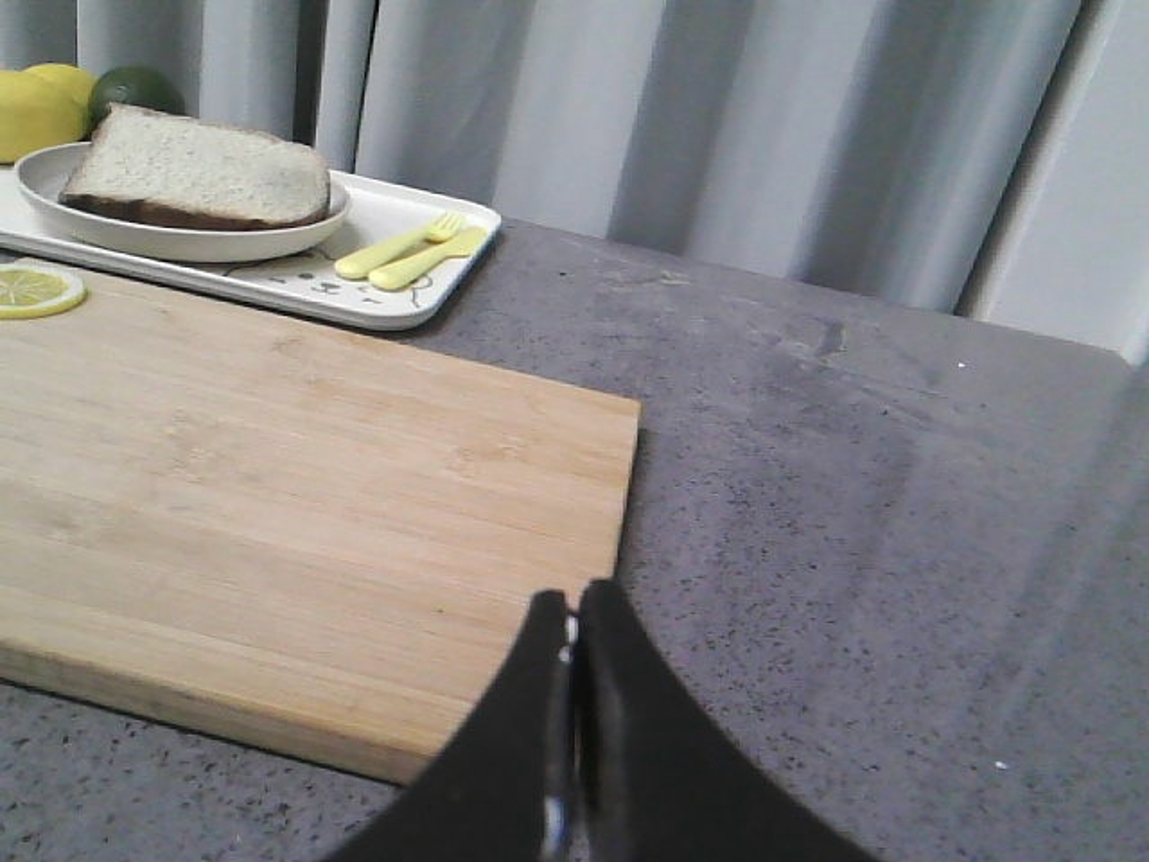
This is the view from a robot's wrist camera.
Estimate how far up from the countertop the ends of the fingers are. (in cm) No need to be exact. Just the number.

12

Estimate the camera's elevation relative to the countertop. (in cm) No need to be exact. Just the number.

20

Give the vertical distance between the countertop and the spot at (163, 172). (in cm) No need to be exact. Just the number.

5

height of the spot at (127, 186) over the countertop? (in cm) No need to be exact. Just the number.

4

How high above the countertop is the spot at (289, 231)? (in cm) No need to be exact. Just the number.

3

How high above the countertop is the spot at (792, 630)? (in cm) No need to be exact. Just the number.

0

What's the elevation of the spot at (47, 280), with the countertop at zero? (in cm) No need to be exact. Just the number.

2

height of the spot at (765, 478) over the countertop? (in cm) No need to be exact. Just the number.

0

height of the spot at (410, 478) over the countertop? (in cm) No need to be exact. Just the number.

2

